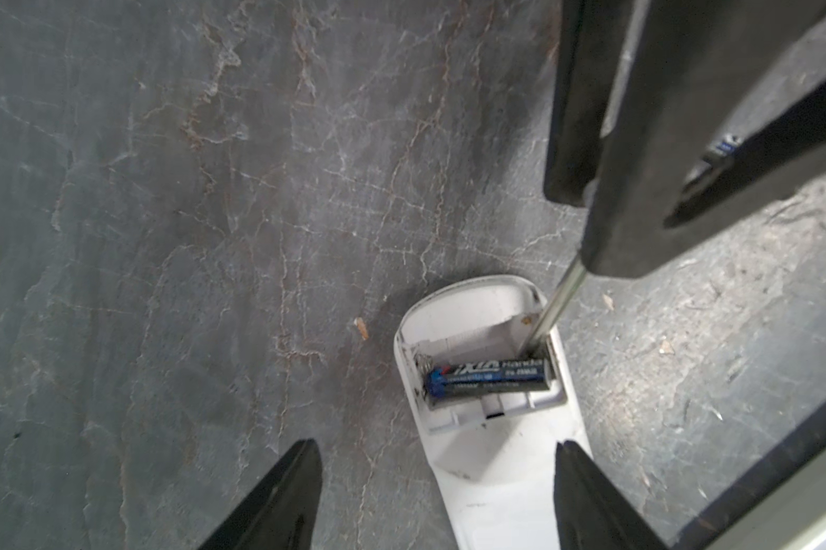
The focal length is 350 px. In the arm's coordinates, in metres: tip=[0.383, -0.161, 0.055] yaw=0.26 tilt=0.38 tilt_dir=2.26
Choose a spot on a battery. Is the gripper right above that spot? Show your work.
Battery: pixel (491, 376)
Spot straight below the gripper: (443, 410)
Offset right in the picture ~ 0.016 m
Offset up in the picture ~ 0.013 m
Picture right, in the arm's axes = (cos(yaw), sin(yaw)) = (cos(0.26), sin(0.26)) = (0.966, 0.257)
Picture up, in the arm's axes = (-sin(yaw), cos(yaw)) = (-0.257, 0.966)
Move = offset right * picture right + offset up * picture up = 0.016 * (0.966, 0.257) + 0.013 * (-0.257, 0.966) = (0.012, 0.017) m
Target = tip + move = (0.383, -0.161) + (0.012, 0.017) = (0.395, -0.144) m
Distance to move = sqrt(0.012**2 + 0.017**2) = 0.021 m
Lined up (within 0.02 m)? 0.021 >= 0.02, so no
